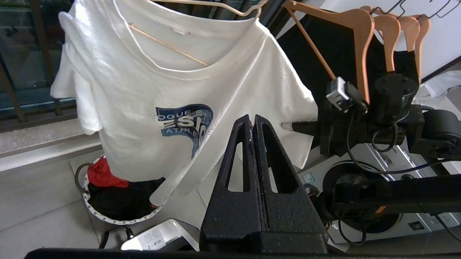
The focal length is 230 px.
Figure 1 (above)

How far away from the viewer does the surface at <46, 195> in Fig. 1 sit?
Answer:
1198 millimetres
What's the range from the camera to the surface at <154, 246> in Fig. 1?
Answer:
1043 millimetres
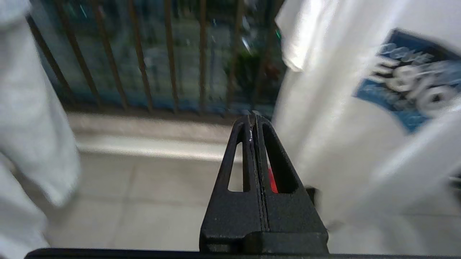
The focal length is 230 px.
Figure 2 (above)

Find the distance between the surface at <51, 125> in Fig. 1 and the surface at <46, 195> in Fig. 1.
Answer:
379 millimetres
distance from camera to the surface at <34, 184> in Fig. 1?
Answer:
1204 millimetres
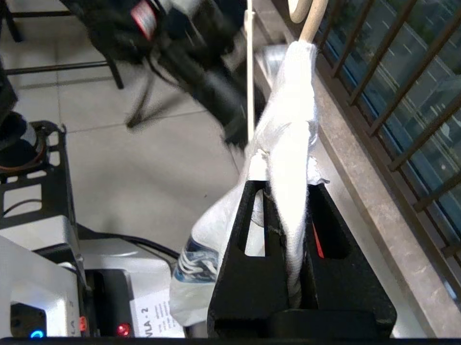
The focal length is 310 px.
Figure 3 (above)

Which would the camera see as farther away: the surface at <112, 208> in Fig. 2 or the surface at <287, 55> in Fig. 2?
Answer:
The surface at <112, 208> in Fig. 2
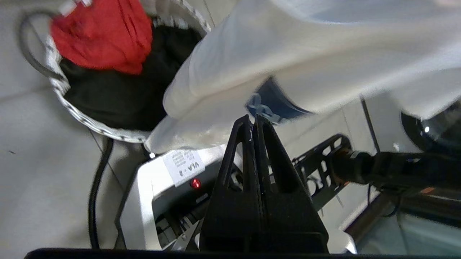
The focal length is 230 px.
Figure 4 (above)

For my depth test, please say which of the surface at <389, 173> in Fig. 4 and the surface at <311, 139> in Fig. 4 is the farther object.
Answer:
The surface at <311, 139> in Fig. 4
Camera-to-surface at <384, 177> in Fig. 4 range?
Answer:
517 millimetres
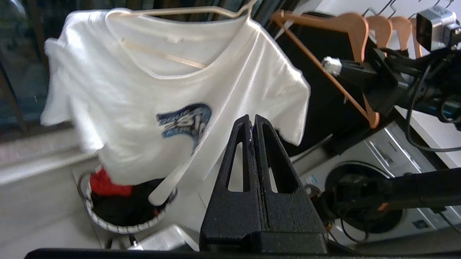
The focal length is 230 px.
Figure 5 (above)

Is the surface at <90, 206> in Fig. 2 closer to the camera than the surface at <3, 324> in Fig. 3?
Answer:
No
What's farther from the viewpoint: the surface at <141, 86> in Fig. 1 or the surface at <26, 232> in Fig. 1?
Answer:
The surface at <26, 232> in Fig. 1
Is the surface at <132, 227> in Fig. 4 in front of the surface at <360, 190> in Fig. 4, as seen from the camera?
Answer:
Yes
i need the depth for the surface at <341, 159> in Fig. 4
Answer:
607 millimetres
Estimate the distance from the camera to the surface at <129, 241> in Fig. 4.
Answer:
589 millimetres
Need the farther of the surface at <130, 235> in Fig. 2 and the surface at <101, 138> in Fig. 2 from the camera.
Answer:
The surface at <101, 138> in Fig. 2
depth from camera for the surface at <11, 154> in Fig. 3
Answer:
573 millimetres
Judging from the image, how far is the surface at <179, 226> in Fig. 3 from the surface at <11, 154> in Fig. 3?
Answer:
565 millimetres
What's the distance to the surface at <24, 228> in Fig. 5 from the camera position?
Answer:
1112 millimetres
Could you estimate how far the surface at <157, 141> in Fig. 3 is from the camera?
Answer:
1269 millimetres
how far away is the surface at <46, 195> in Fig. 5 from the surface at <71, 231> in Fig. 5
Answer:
243 millimetres
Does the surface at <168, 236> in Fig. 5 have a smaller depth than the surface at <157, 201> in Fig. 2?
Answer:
Yes
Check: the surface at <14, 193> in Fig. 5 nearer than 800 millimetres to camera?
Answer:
No
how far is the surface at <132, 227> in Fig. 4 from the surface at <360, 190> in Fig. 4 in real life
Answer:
1449 millimetres
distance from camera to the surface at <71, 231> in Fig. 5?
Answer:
1170 millimetres
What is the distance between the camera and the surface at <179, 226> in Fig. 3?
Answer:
1052 millimetres
